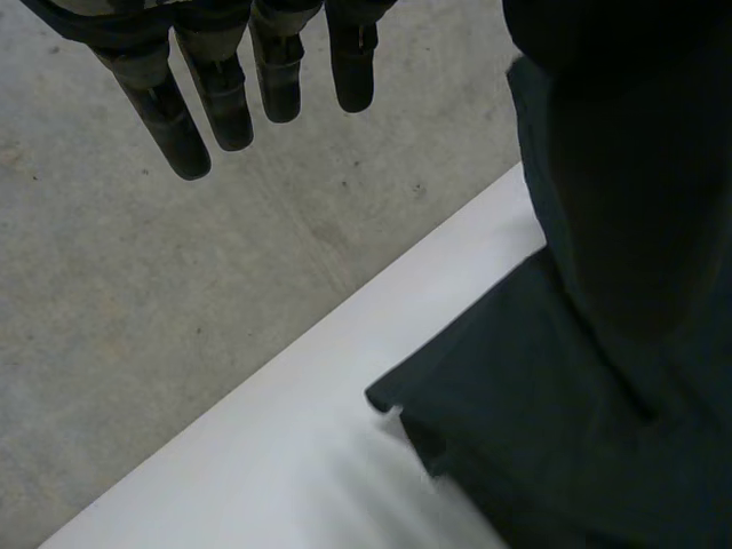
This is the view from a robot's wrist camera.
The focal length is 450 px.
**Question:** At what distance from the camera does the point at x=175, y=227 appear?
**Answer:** 619 mm.

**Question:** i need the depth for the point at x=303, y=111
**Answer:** 681 mm.

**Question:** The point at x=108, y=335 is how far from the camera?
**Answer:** 592 mm.

